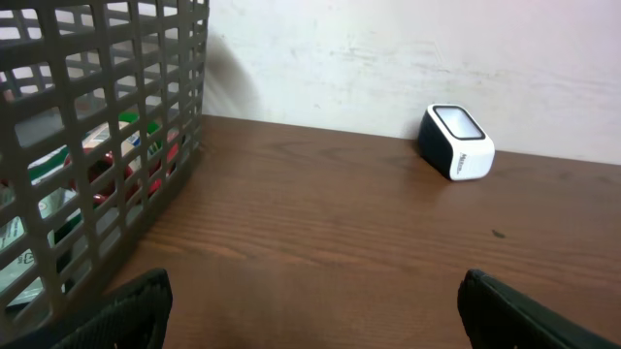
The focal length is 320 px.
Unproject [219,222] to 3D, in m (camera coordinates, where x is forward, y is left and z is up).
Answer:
(0.356, 0.106, -0.054)

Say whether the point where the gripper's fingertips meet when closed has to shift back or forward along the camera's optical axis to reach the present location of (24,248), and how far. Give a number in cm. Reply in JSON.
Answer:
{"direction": "forward", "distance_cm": 7.0}

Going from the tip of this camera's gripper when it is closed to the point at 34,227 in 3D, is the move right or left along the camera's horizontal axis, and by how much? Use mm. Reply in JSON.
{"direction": "left", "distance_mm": 150}

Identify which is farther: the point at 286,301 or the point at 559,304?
the point at 559,304

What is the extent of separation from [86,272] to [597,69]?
80.0 cm

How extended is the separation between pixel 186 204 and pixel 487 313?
1.167ft

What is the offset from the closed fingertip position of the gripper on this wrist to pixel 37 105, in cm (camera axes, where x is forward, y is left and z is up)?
(5.7, 13.4, 6.8)

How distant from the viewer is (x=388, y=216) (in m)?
0.41

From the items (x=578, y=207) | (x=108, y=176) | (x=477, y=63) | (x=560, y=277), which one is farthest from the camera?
(x=477, y=63)

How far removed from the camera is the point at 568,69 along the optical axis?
56.1cm

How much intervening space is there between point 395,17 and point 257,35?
0.763 feet

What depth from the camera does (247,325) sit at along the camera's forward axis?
0.26 meters

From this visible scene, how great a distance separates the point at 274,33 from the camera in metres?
0.53

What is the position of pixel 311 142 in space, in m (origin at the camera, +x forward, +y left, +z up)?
(0.566, 0.002, 0.059)

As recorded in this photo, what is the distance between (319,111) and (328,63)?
0.295 feet

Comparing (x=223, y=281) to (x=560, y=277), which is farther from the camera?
(x=560, y=277)

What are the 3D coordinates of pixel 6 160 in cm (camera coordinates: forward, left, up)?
(14.3, 14.0, 0.7)

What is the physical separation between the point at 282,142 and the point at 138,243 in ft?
0.96

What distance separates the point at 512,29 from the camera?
0.53m

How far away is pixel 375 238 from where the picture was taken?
367mm

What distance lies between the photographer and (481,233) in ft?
1.31

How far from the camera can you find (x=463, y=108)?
23.63 inches

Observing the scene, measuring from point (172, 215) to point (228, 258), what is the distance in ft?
0.31

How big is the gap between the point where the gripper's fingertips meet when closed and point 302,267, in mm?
230

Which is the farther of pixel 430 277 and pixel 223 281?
pixel 430 277

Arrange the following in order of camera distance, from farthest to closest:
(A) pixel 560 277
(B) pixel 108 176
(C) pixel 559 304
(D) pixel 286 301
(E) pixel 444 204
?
(E) pixel 444 204
(A) pixel 560 277
(C) pixel 559 304
(D) pixel 286 301
(B) pixel 108 176

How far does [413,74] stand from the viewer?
1.864 ft
